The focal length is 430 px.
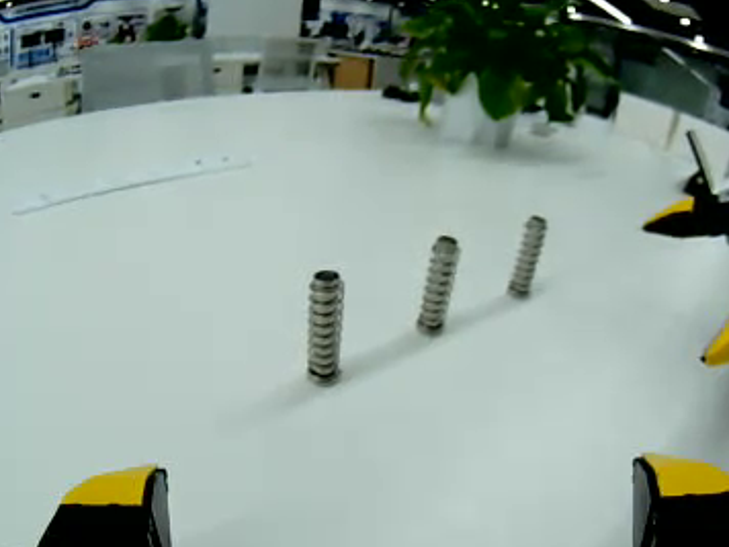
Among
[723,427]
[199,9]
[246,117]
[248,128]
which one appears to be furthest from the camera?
[199,9]

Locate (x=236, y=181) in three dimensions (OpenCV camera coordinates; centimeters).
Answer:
(-14.1, -10.0, 45.3)

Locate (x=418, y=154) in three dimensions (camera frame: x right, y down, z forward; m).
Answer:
(0.078, -0.174, 0.614)

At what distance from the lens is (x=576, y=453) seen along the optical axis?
0.584 feet

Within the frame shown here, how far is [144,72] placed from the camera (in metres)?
1.143

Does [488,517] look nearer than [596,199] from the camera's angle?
Yes

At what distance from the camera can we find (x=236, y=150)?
56.1 cm

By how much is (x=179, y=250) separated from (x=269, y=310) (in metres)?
0.106

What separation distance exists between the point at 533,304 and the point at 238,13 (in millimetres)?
5980

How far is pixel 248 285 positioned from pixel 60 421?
0.152m

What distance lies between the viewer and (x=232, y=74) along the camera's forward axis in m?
2.530

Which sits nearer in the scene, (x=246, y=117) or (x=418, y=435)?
(x=418, y=435)

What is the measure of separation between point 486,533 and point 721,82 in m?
7.263

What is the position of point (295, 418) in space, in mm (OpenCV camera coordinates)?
(-32, 67, 191)

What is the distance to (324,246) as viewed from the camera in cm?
34.0

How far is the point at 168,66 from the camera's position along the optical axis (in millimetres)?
1189

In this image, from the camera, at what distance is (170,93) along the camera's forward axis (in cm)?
121.0

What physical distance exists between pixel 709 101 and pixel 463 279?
7.052 m

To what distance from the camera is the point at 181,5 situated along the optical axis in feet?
18.011

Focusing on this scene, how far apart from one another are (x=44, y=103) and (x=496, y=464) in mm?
2717

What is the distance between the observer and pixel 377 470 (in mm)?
170

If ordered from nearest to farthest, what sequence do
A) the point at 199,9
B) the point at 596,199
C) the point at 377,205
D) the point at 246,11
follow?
the point at 377,205 < the point at 596,199 < the point at 246,11 < the point at 199,9

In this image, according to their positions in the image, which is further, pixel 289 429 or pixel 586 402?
pixel 586 402
